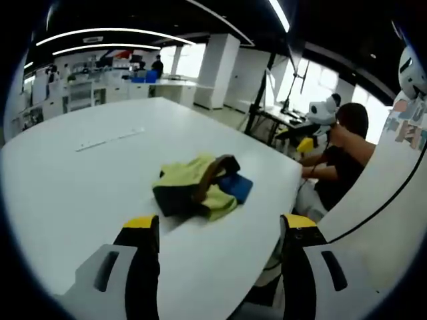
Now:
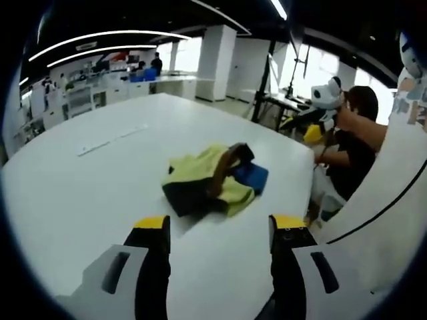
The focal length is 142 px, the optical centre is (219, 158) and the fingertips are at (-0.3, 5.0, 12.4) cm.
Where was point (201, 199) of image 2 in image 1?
[186, 203]
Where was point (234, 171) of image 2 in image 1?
[219, 180]
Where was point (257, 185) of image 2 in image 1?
[240, 194]
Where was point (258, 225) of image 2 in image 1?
[240, 230]
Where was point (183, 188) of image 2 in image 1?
[170, 192]
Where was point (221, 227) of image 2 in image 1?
[203, 230]
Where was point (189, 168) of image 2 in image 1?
[178, 174]
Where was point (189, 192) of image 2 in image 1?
[176, 196]
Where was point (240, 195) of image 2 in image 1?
[223, 203]
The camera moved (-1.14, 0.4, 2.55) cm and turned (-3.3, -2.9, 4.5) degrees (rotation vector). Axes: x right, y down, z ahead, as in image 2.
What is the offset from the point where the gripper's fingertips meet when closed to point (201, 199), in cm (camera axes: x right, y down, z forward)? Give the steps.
Match in image 1: (186, 203)
Lens distortion: small
Corrected for the turn = (186, 203) rotated by (3.3, 2.9, -4.5) degrees = (197, 196)
Disparity in x = 197 - 201 = -4 px, too small to triangulate
Depth ≈ 22.8 cm
Right of the camera ≈ -2.9 cm
Down from the camera ≈ 6.9 cm
Offset = (right, down, depth) - fingertips = (-2.9, 6.9, 22.8) - (-0.3, 5.0, 12.4) = (-2.6, 1.9, 10.4) cm
Would the fingertips close on that exact spot? no
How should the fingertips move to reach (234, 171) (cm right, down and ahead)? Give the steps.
Match in image 1: (219, 180)
Lens distortion: small
Corrected for the turn = (219, 180) rotated by (3.3, 2.9, -4.5) degrees = (228, 171)
Disparity in x = 228 - 234 = -6 px, too small to triangulate
Depth ≈ 28.8 cm
Right of the camera = (x - centre x) * depth / focal length = (234 - 219) * 28.8 / 142 = 3.0 cm
Down from the camera = (y - centre y) * depth / focal length = (171 - 158) * 28.8 / 142 = 2.6 cm
Offset = (right, down, depth) - fingertips = (3.0, 2.6, 28.8) - (-0.3, 5.0, 12.4) = (3.3, -2.4, 16.4) cm
Would the fingertips close on that exact spot? no
